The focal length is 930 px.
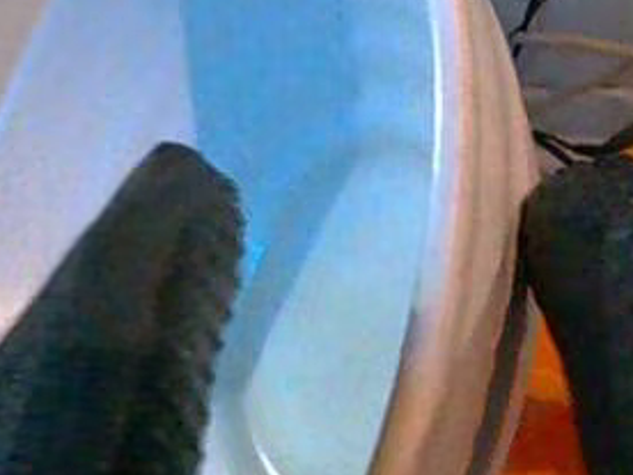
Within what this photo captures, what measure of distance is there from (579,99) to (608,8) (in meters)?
0.06

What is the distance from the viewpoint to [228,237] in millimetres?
90

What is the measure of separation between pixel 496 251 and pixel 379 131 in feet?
0.29

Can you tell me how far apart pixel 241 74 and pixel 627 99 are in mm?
395

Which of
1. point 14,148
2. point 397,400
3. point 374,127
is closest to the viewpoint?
point 397,400

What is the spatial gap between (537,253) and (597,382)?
0.061ft

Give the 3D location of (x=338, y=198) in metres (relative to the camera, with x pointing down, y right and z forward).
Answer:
(-0.009, 0.005, 0.199)

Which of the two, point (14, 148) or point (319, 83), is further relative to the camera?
point (14, 148)

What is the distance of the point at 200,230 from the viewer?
0.09 meters

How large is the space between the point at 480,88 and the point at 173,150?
1.30 inches

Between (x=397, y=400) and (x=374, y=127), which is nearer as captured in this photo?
(x=397, y=400)

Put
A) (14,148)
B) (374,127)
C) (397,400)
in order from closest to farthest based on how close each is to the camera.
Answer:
(397,400) < (374,127) < (14,148)

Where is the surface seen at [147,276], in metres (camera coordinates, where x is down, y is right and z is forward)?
(0.003, -0.013, 0.075)

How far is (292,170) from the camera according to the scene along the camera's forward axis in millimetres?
203

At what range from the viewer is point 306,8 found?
0.602ft

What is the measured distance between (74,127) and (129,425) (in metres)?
0.17

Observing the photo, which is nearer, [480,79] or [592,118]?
[480,79]

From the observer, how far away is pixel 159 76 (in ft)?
0.70

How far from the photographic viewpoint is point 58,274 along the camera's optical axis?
0.08m

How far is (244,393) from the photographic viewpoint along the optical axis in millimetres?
207

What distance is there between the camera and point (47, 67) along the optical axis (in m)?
0.22

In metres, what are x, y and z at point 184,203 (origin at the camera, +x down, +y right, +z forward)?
(-0.003, -0.012, 0.087)

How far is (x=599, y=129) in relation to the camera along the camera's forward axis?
0.56 m
